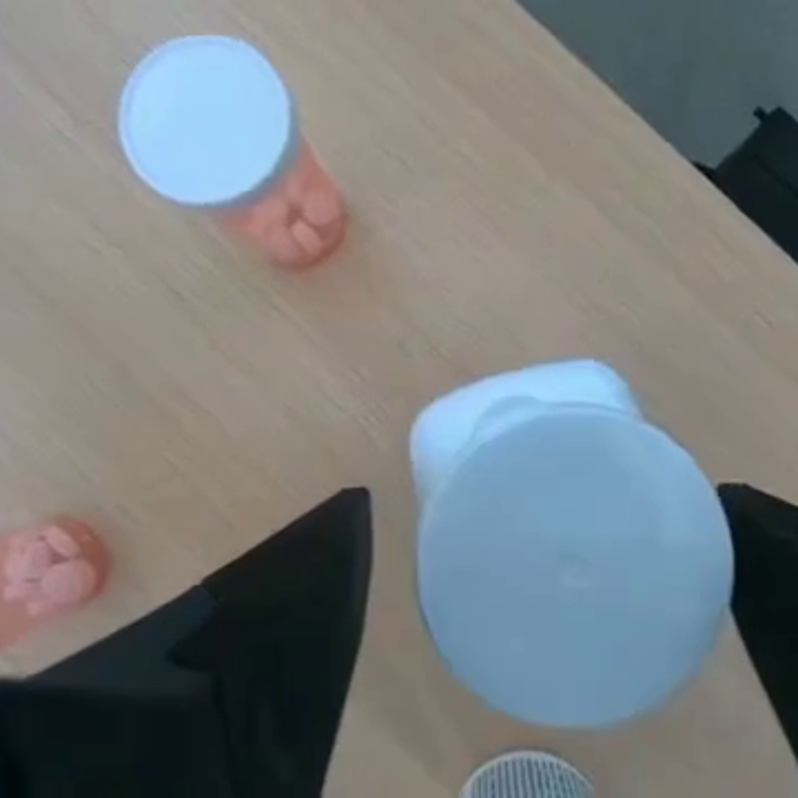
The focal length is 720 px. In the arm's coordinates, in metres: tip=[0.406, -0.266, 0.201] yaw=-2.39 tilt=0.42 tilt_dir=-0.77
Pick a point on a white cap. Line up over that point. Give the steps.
White cap: pixel (575, 564)
Going straight down, the gripper lands at: (553, 519)
Error right in the picture ≈ 0.000 m
Error up in the picture ≈ -0.003 m
Picture right, in the arm's axes = (cos(yaw), sin(yaw)) = (cos(-2.39), sin(-2.39)) = (-0.731, -0.683)
Picture up, in the arm's axes = (-sin(yaw), cos(yaw)) = (0.683, -0.731)
Move = error right × picture right + error up × picture up = 0.000 × (-0.731, -0.683) + (-0.003) × (0.683, -0.731) = (-0.002, 0.002) m
New position = tip + move = (0.406, -0.266) + (-0.002, 0.002) = (0.404, -0.264) m
Distance to move = √((-0.002)² + 0.002²) = 0.003 m
Already lined up (within 0.02 m)? 0.003 < 0.02, so yes
